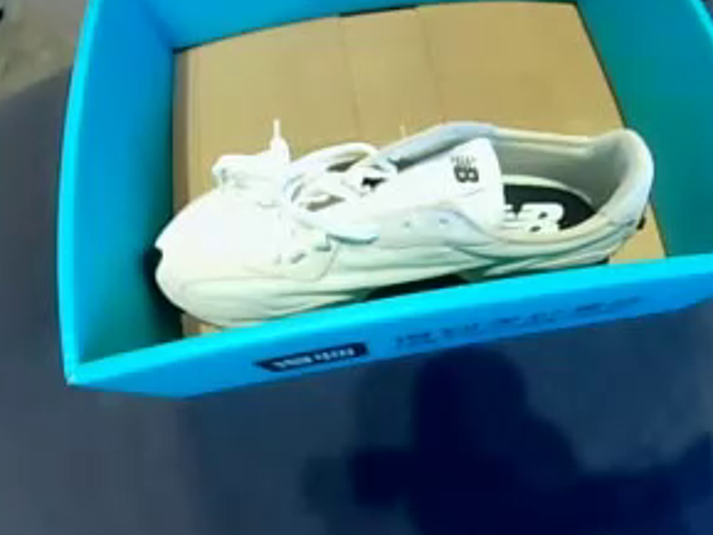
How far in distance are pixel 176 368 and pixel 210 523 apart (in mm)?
155

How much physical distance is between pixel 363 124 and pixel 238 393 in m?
0.21

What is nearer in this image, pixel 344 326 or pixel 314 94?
pixel 344 326

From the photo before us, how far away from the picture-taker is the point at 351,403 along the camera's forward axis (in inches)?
12.91

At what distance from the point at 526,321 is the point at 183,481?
248 mm

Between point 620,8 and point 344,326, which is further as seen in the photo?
point 620,8

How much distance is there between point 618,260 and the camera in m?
0.34

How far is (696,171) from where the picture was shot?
0.29 m

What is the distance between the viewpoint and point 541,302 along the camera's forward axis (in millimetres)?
222

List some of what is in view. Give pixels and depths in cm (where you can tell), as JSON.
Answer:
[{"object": "shoebox", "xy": [405, 336]}, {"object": "boxed shoe", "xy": [405, 223], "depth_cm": 24.4}]

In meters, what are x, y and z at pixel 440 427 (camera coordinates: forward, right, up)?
(0.320, 0.054, -0.103)

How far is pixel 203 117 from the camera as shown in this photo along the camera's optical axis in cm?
39.3

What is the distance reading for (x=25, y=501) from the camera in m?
0.32

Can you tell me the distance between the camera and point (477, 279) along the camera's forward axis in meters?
0.27

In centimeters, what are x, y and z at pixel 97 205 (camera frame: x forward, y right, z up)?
(25.5, -13.9, 3.9)

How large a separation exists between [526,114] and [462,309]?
23.4 cm

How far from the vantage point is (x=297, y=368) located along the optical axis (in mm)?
301

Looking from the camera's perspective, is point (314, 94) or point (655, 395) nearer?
point (655, 395)
